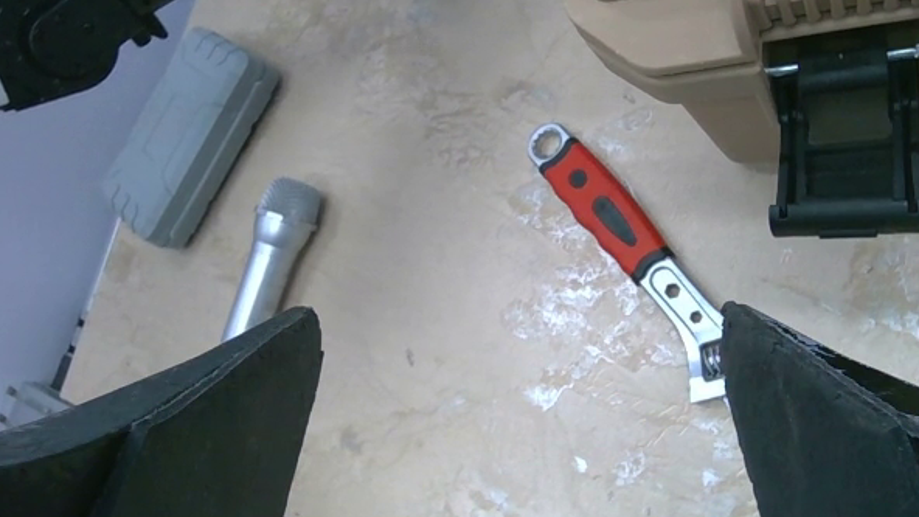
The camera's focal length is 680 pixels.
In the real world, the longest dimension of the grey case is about 196 millimetres.
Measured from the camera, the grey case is 614 millimetres away.
